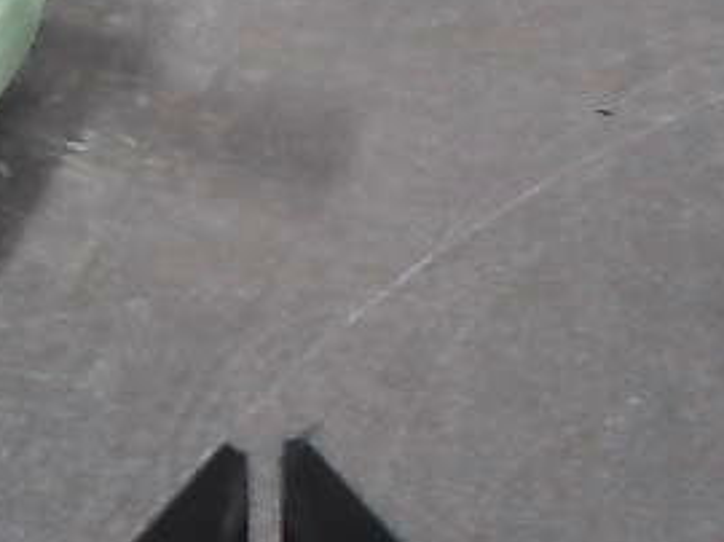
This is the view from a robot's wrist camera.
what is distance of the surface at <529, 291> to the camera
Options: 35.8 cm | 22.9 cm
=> 35.8 cm
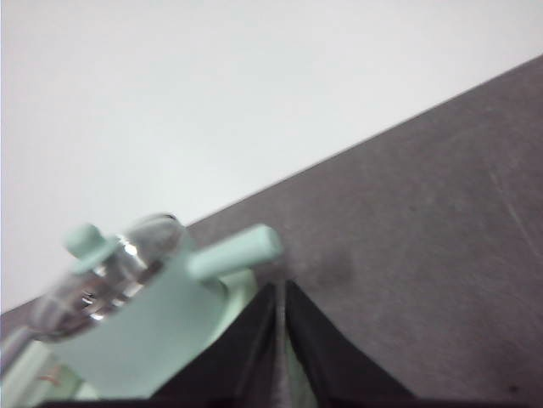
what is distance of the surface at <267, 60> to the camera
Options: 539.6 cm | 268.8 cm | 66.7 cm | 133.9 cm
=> 66.7 cm
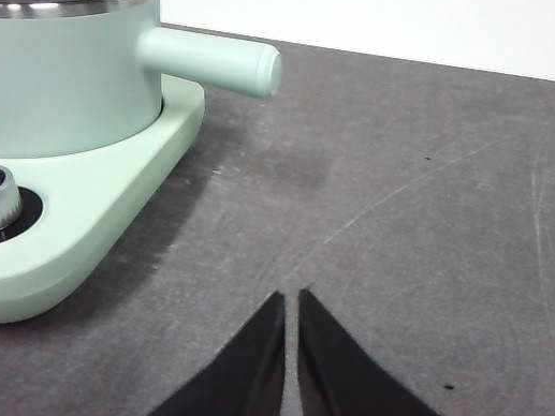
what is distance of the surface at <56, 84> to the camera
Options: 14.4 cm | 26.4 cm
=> 26.4 cm
